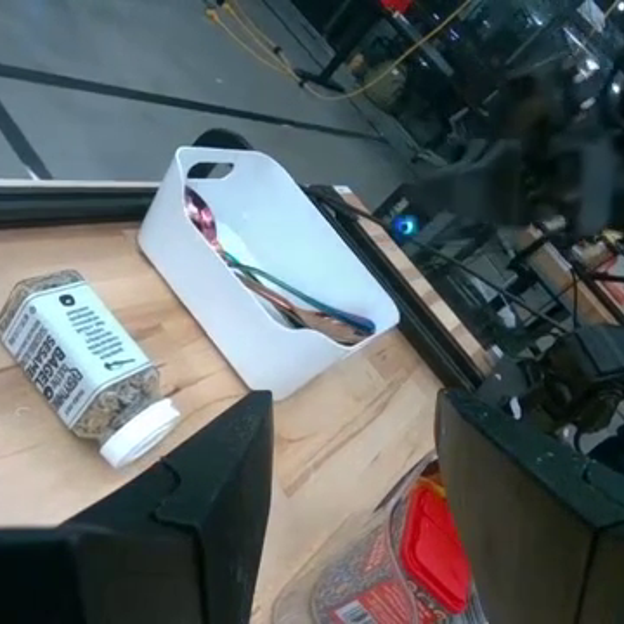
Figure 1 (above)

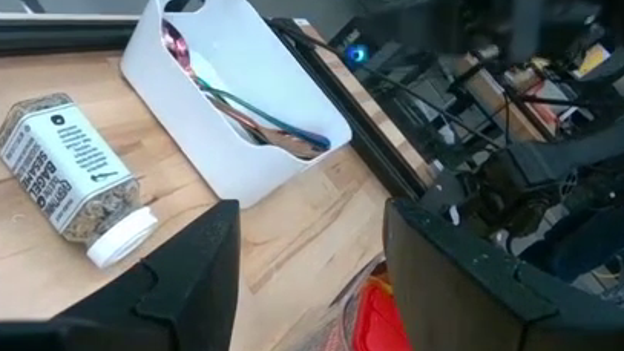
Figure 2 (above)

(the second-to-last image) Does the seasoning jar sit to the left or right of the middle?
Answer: left
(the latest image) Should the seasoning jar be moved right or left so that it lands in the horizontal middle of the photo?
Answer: right
